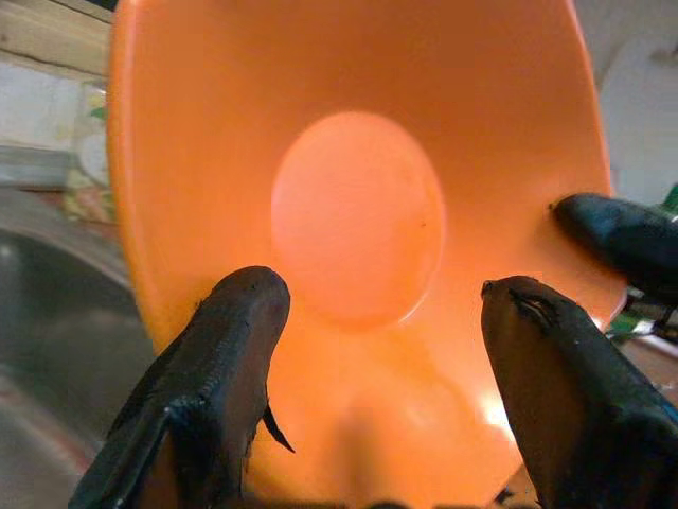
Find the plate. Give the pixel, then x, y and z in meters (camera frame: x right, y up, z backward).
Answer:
(360, 212), at (0.007, 0.018, -0.173)

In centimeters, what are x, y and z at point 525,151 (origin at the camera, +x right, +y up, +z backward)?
(8.7, 5.0, -20.3)

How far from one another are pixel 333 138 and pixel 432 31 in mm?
59

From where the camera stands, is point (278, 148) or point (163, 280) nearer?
point (163, 280)

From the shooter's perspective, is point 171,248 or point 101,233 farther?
point 101,233

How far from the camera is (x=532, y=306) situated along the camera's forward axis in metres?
0.080

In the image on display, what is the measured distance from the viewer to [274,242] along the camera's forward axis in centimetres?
14.8

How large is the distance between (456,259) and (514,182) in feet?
0.155

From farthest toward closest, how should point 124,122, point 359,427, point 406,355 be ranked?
point 406,355 > point 359,427 > point 124,122

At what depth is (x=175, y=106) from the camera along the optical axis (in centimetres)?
9.3

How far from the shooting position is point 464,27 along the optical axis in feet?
0.566

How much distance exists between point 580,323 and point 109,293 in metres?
0.334

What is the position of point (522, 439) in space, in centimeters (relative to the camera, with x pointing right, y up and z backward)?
(3.3, -3.4, -7.9)

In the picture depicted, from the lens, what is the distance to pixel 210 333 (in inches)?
2.73

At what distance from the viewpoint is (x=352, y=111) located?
0.170m

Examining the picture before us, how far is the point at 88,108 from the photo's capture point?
367 mm

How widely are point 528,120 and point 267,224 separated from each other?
134 millimetres

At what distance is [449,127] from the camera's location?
0.634 ft
